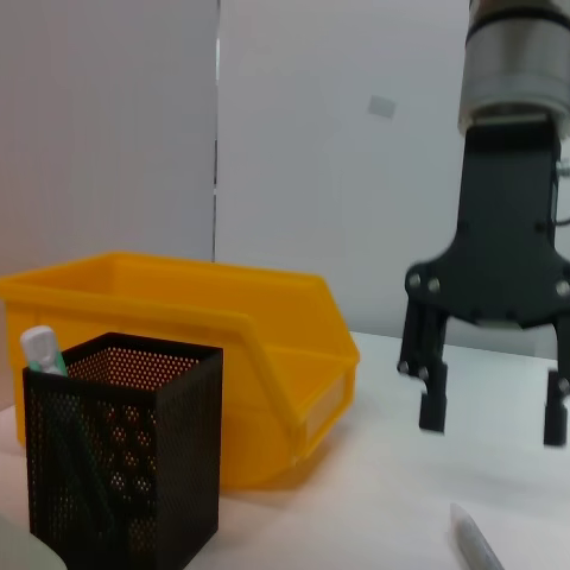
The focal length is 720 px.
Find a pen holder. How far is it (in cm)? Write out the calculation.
Pixel: (125, 432)
Endpoints: (27, 451), (220, 451)
Span in the image = 220 − 27 = 193 px
True span ≈ 9.8 cm
Depth = focal length × true span / span in the image = 720 × 9.8 / 193 = 36.6 cm
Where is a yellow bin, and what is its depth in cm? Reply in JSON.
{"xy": [291, 355], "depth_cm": 56.8}
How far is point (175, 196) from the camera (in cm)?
79.8
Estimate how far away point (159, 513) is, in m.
0.35
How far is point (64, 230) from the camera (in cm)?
62.4
